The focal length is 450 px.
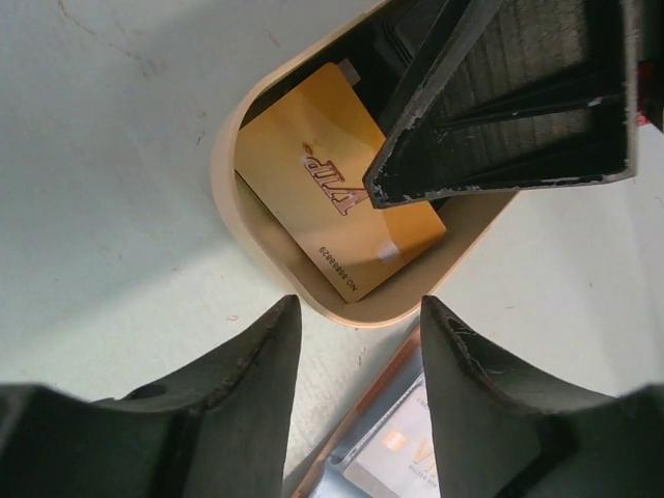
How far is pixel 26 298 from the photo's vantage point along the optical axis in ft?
0.52

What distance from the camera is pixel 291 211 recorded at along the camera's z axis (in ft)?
0.59

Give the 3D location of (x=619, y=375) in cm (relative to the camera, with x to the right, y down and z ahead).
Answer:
(21.1, 9.2, 30.9)

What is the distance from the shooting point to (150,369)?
17.6 cm

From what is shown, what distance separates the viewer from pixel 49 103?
0.16 metres

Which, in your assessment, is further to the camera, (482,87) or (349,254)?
(349,254)

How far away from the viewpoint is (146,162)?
0.17 m

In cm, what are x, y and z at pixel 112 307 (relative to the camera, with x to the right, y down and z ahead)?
(-8.0, 2.2, 17.0)

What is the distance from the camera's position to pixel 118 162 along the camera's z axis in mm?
168

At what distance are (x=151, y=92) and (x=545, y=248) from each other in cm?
22.9

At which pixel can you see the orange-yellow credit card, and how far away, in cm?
(337, 198), 18.1 cm

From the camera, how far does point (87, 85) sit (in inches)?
6.40

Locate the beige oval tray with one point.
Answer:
[234,208]

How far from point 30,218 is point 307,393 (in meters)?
0.13

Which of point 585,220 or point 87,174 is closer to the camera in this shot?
point 87,174

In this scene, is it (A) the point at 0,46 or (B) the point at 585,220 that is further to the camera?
(B) the point at 585,220

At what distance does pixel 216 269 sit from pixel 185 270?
0.039ft

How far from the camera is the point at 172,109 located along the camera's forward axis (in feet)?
0.57

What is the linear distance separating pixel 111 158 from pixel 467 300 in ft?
0.60
